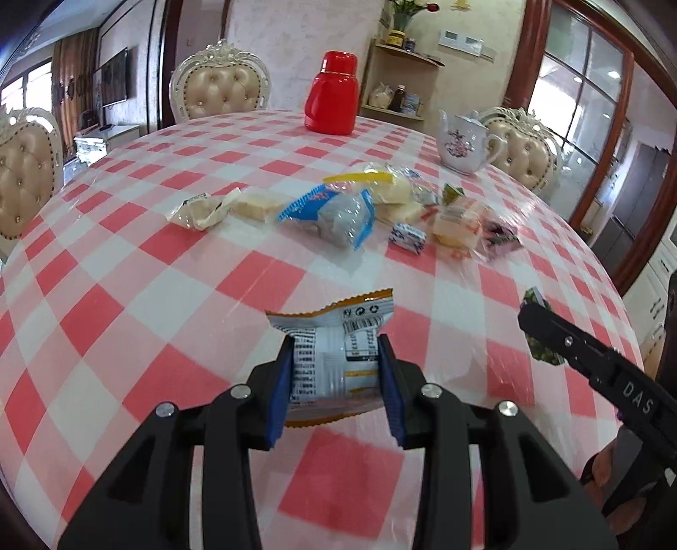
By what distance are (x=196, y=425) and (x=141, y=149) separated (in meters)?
0.641

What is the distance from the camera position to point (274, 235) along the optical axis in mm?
250

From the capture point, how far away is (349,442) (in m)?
0.126

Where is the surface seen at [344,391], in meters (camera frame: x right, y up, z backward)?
(0.003, -0.045, -0.097)

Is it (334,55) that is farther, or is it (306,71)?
(306,71)

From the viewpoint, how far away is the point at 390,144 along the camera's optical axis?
0.626 metres

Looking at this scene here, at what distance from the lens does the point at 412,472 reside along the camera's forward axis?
0.115m

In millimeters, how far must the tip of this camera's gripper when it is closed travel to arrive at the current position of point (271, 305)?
77

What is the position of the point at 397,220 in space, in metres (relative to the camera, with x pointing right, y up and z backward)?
(0.068, 0.067, -0.289)

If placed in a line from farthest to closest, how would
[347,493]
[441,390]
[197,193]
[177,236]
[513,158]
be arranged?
[513,158], [197,193], [177,236], [347,493], [441,390]

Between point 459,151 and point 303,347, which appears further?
point 459,151

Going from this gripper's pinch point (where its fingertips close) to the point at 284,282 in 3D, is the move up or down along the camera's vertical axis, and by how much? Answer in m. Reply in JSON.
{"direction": "up", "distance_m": 0.032}

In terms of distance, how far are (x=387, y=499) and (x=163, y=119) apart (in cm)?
288.4

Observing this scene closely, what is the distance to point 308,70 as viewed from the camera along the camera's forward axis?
3.467ft

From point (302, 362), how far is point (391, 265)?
16.6 cm

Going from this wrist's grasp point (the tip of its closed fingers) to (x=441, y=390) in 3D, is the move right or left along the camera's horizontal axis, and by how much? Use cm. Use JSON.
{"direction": "right", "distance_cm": 3.5}

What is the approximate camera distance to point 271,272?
0.695 ft

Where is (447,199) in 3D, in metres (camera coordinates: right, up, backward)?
(0.173, 0.125, -0.371)

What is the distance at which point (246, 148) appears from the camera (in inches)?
17.38

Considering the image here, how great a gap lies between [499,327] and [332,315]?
0.183m

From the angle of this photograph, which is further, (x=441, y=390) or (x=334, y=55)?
(x=334, y=55)

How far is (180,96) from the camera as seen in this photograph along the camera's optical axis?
0.800 m

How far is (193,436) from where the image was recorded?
0.062m

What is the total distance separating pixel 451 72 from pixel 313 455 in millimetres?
1677

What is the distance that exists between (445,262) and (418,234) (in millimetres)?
45

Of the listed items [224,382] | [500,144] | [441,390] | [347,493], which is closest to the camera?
[441,390]

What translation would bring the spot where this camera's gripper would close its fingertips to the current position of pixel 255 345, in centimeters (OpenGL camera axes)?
(-5.4, -0.9, -3.1)
